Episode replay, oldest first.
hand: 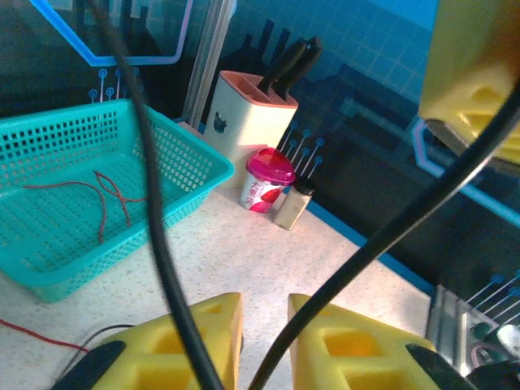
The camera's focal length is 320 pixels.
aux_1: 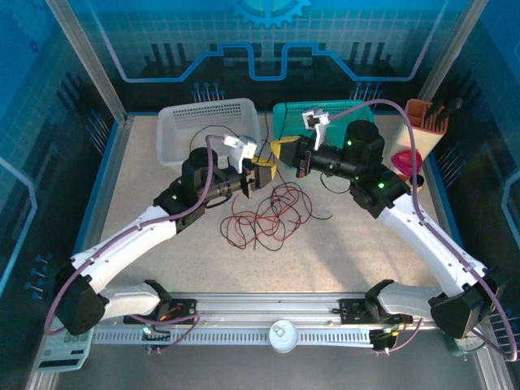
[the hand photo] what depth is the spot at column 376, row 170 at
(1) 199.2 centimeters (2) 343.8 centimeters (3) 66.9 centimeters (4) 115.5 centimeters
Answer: (3) 66.9 centimeters
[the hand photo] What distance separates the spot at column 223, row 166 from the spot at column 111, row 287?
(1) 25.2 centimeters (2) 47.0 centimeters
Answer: (1) 25.2 centimeters
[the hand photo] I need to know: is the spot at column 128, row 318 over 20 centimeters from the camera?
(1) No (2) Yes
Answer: (2) Yes
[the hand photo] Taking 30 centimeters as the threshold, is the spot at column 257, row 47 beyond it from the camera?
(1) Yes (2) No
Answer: (1) Yes
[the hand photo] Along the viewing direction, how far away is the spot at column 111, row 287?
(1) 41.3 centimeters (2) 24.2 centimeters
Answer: (1) 41.3 centimeters
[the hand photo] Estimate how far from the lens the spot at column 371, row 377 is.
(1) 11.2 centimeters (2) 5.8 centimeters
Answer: (2) 5.8 centimeters
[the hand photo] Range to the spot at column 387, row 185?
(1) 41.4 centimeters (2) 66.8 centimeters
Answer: (2) 66.8 centimeters
